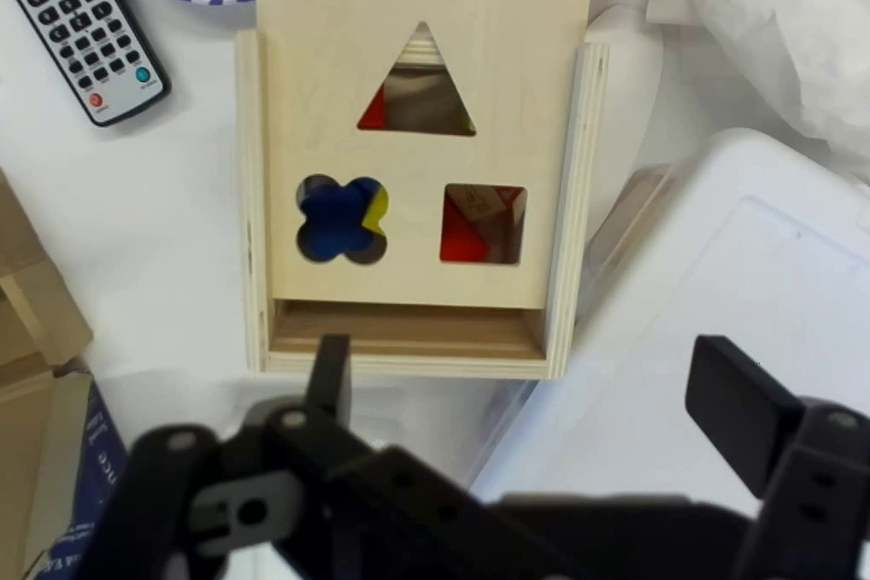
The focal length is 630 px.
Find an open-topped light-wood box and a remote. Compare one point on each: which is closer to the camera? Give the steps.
Open-topped light-wood box: at (416, 205), depth ≈ 26.0 cm
Remote: at (74, 8), depth ≈ 33.1 cm
Compare the depths: 26.0 < 33.1
Closer: open-topped light-wood box
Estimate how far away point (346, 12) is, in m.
0.236
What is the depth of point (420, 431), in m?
0.434
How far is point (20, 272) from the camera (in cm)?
35.9
